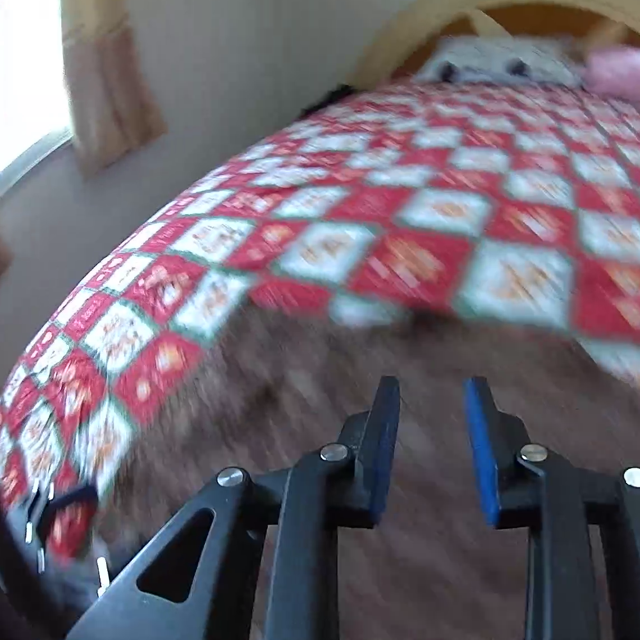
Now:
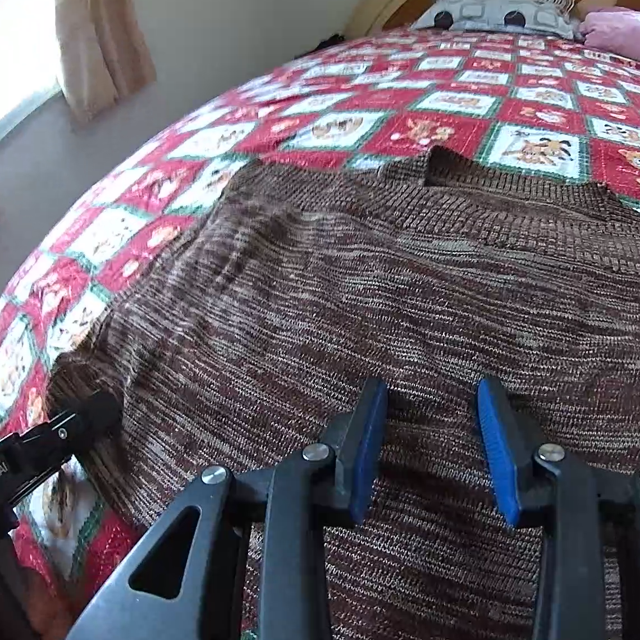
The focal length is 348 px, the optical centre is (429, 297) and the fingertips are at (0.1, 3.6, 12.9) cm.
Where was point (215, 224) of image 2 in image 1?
[214, 372]
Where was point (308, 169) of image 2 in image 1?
[295, 310]
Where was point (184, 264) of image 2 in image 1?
[190, 417]
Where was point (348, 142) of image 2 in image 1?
[334, 273]
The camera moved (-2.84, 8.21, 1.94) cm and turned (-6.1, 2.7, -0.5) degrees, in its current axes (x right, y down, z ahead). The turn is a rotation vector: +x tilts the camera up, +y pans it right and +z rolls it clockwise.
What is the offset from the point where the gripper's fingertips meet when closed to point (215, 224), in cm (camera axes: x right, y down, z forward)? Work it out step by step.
In image 1: (214, 372)
Lens distortion: too large to triangulate
Depth by eye ~ 18.5 cm
Right of the camera ~ -13.5 cm
Down from the camera ~ -4.6 cm
Offset = (right, down, depth) - fingertips = (-13.5, -4.6, 18.5) - (0.1, 3.6, 12.9) = (-13.6, -8.2, 5.6) cm
Between the fingers? no
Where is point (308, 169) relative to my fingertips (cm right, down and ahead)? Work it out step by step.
In image 1: (295, 310)
Lens distortion: too large to triangulate
Depth by eye ~ 23.2 cm
Right of the camera ~ -8.9 cm
Down from the camera ~ -9.4 cm
Offset = (right, down, depth) - fingertips = (-8.9, -9.4, 23.2) - (0.1, 3.6, 12.9) = (-9.0, -13.0, 10.3) cm
Between the fingers? no
